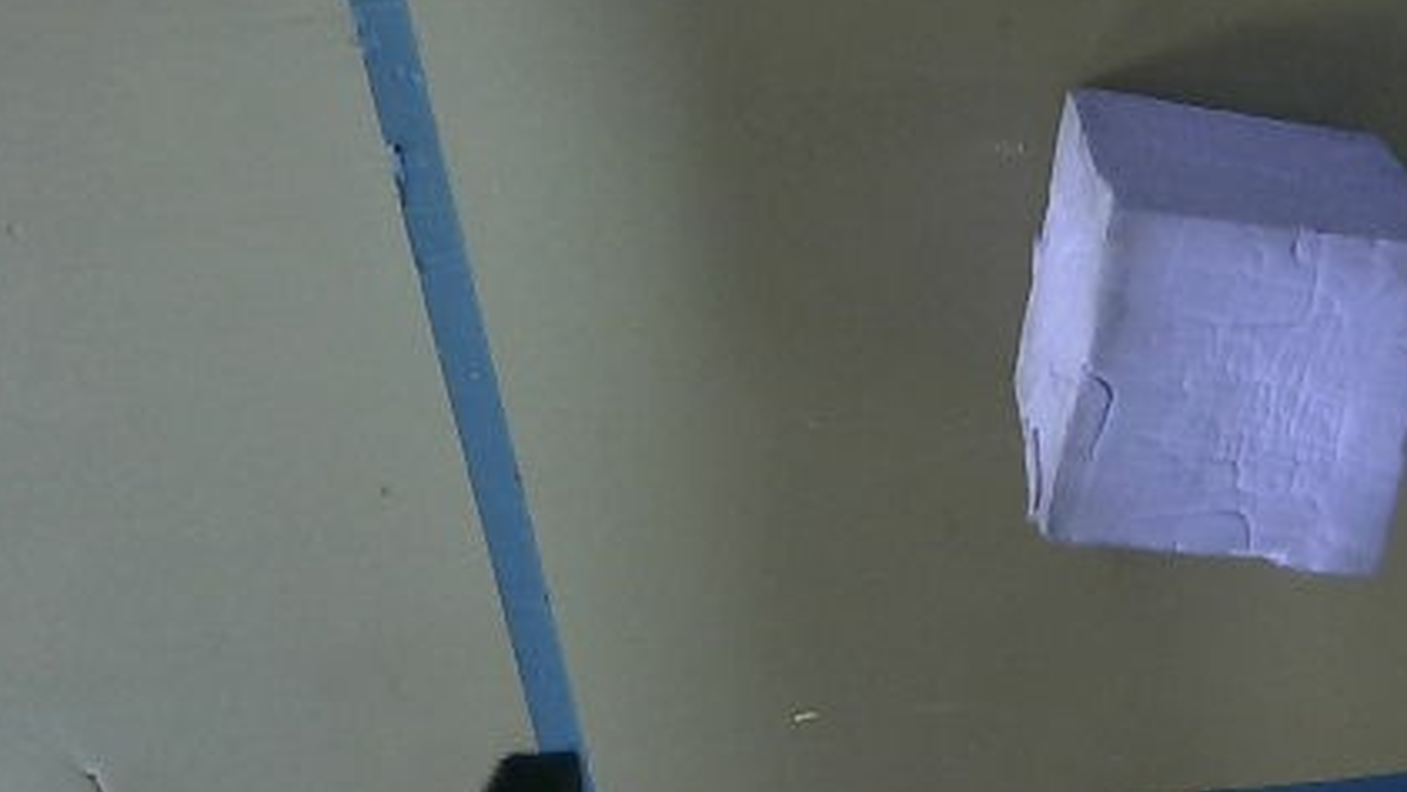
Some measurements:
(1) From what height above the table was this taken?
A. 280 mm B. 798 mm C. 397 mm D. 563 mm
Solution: A. 280 mm
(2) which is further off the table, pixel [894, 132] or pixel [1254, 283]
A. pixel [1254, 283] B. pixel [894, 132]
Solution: A. pixel [1254, 283]
